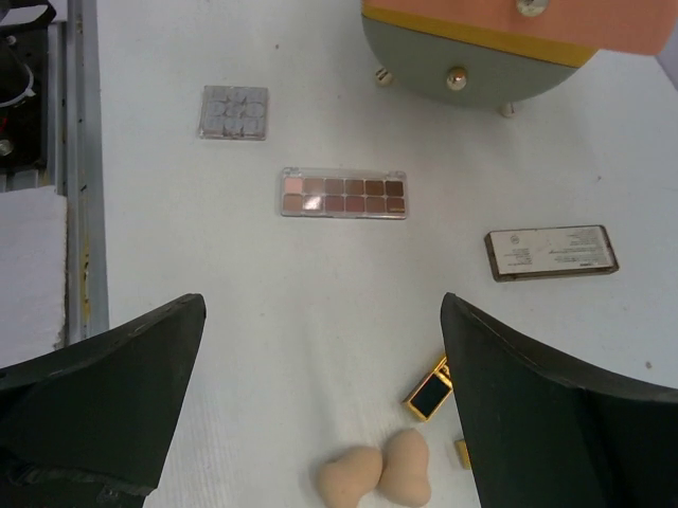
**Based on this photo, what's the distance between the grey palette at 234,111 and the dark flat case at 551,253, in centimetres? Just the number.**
36.5

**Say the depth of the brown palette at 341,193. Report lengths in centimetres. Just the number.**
42.9

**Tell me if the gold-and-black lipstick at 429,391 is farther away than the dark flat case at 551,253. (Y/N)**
N

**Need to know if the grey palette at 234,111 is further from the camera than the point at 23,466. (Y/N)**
Y

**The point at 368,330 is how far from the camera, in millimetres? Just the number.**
382

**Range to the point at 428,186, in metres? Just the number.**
0.445

